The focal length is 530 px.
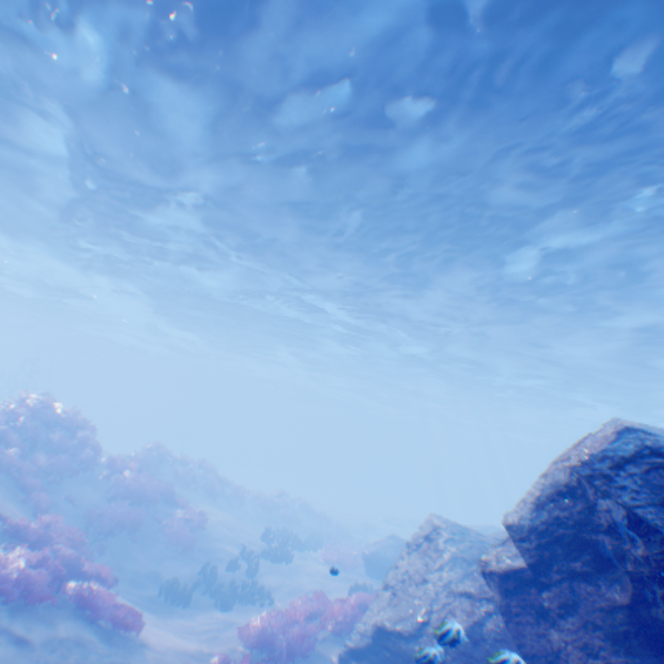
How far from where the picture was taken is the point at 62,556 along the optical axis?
11.4m

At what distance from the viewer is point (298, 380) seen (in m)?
66.0

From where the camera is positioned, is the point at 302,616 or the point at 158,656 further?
the point at 302,616

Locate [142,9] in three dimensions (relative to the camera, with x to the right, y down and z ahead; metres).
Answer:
(-4.10, -6.90, 11.17)

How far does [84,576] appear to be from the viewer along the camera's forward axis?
40.1ft

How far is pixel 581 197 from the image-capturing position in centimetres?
1562

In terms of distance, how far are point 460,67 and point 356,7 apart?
2.57 meters

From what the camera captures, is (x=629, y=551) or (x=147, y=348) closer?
(x=629, y=551)

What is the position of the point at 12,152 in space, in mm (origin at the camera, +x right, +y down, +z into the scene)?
(-11696, -6548, 18641)

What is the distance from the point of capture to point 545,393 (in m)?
45.0

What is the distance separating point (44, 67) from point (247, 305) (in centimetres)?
2144

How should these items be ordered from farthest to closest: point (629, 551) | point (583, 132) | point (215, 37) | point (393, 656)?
point (583, 132), point (215, 37), point (393, 656), point (629, 551)

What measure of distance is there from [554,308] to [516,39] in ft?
53.7

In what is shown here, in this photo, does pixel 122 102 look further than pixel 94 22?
Yes

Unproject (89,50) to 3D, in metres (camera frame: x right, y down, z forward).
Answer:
(-6.00, -6.89, 12.70)

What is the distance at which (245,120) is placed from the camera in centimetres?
1452

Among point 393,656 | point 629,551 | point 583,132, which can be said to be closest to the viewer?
point 629,551

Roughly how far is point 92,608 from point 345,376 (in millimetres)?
46263

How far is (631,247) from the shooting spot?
709 inches

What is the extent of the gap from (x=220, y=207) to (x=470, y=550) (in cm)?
1498

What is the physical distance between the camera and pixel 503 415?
62.2m

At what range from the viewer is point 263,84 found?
12934mm

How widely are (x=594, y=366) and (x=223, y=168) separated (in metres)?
26.5
